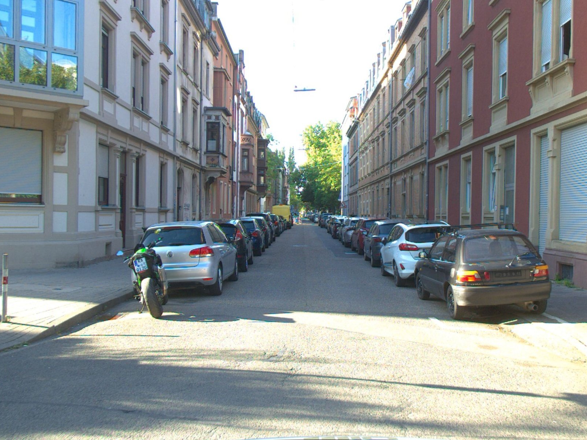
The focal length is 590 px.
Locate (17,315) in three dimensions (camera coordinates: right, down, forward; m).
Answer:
(-4.02, 1.32, 8.85)

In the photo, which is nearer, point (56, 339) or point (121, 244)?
point (56, 339)

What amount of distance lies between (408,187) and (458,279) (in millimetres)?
25515

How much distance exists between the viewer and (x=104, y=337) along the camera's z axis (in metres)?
7.94

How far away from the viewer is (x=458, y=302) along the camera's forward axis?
372 inches

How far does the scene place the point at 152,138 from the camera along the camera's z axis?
2343 cm

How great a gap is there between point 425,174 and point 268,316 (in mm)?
21646

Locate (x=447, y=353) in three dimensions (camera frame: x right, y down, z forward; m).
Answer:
(1.88, 1.56, 7.17)

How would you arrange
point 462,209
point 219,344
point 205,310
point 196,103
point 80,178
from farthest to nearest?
1. point 196,103
2. point 462,209
3. point 80,178
4. point 205,310
5. point 219,344

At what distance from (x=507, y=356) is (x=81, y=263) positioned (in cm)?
1201

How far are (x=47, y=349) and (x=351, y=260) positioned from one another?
596 inches

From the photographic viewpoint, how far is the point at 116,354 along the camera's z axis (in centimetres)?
691

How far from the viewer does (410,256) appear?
13557mm

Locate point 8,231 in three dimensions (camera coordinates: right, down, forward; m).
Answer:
(-6.84, 0.27, 14.54)

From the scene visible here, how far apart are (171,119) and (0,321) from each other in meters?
19.0

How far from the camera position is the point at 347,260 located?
21521mm

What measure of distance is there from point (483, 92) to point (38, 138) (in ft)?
45.9

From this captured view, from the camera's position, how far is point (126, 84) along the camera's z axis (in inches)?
784

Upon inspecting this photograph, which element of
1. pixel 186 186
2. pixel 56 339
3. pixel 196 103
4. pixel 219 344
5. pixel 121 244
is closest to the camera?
pixel 219 344

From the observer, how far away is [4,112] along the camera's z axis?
47.8 ft

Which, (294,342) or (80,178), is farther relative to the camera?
(80,178)

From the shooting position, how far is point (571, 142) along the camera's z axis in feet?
45.0

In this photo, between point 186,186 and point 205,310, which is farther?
point 186,186
